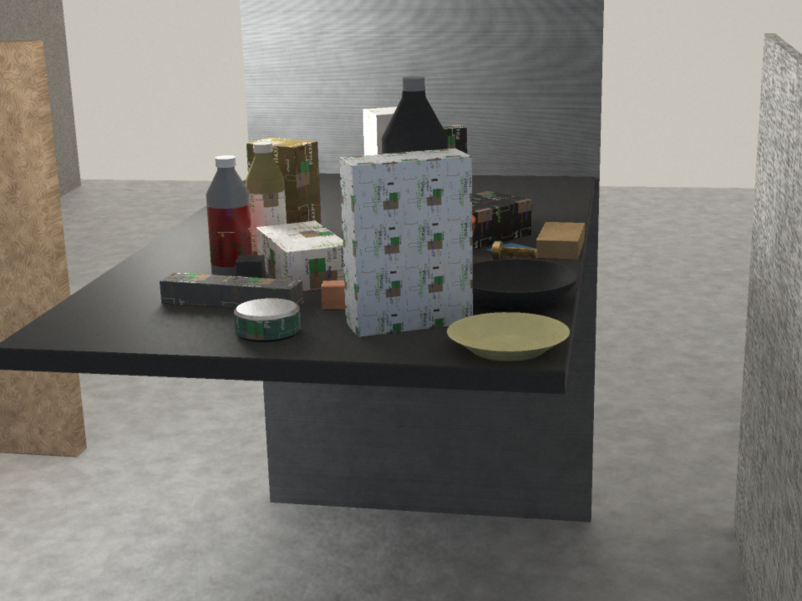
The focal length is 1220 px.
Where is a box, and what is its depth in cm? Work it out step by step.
Location: (560, 240)
Edges: (536, 239), (583, 241)
Span in pixels = √((583 − 536)² + (241 − 239)²) = 47 px
True span ≈ 7.2 cm
Distance = focal length × true span / span in pixels = 1220 × 7.2 / 47 = 186.9 cm
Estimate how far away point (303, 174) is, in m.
1.961
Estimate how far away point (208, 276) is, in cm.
172.3
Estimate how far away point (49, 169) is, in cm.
293.7
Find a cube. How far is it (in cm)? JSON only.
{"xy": [251, 266], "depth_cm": 178.1}
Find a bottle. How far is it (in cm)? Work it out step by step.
Location: (265, 190)
Edges: (250, 199), (284, 195)
Span in pixels = √((284 − 250)² + (199 − 195)²) = 34 px
True span ≈ 5.3 cm
Distance = focal length × true span / span in pixels = 1220 × 5.3 / 34 = 190.2 cm
